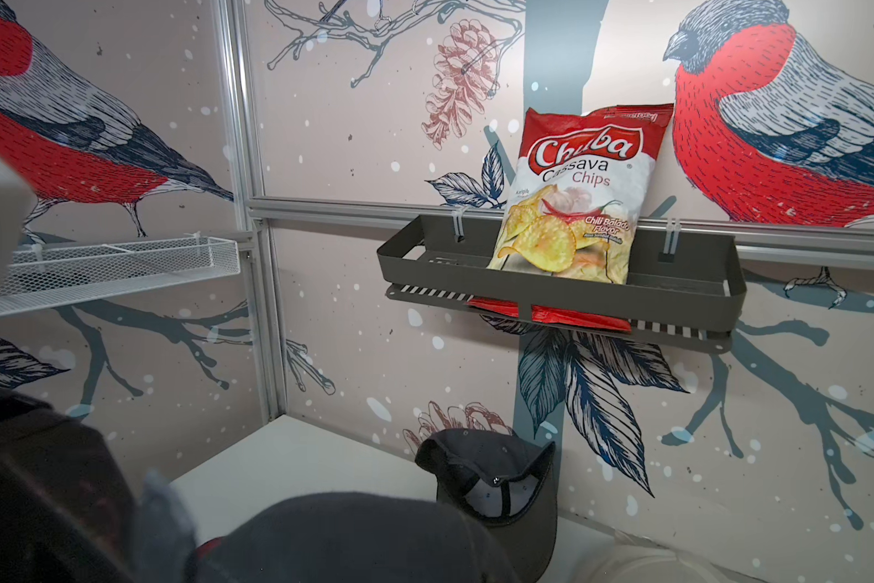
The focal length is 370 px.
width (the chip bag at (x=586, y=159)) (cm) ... 16
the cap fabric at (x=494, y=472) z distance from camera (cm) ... 58
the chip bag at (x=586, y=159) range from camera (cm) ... 43
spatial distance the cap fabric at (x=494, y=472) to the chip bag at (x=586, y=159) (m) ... 0.44
